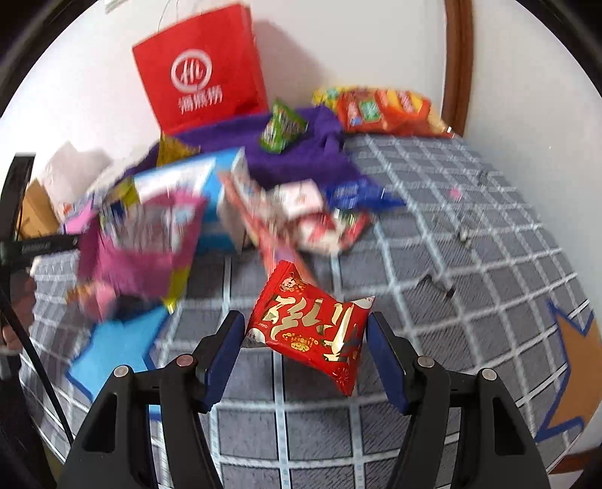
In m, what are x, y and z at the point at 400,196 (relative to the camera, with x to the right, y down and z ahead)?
(0.098, -0.062, 0.220)

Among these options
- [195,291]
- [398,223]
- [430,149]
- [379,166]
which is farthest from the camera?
[430,149]

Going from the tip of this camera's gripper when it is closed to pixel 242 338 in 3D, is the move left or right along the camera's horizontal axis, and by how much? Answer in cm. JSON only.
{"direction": "left", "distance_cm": 3.2}

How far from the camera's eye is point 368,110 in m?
0.303

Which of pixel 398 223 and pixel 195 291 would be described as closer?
pixel 195 291

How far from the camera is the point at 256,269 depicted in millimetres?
180

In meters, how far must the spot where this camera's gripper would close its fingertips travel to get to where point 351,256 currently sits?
0.072

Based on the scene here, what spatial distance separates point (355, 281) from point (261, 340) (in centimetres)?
9.0

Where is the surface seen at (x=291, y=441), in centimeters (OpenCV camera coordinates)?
(-0.8, 10.5, 10.1)

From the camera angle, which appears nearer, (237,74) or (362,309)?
(362,309)

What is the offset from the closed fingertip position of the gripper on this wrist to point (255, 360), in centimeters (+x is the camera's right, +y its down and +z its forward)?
(-3.2, 2.9, 0.4)

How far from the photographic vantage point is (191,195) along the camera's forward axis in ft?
0.443

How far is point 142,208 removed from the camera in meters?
0.113

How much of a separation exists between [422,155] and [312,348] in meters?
0.304

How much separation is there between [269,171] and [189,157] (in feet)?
0.678

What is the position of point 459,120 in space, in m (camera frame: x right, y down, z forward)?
(0.407, -0.358, 0.431)

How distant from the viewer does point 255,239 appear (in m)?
0.162

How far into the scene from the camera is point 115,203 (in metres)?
0.100

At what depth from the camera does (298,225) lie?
18.1 cm

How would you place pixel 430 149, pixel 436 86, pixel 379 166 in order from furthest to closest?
pixel 436 86, pixel 430 149, pixel 379 166

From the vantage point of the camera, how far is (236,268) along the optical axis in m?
0.182

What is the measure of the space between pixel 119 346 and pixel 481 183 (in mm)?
445

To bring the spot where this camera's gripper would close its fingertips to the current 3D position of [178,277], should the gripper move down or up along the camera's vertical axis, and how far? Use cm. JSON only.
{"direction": "up", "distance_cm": 2.2}

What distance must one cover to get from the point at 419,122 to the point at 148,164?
18.46 inches

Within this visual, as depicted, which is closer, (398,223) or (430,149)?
(398,223)

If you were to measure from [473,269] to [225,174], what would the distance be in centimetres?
21.3

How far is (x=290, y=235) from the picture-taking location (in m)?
0.171
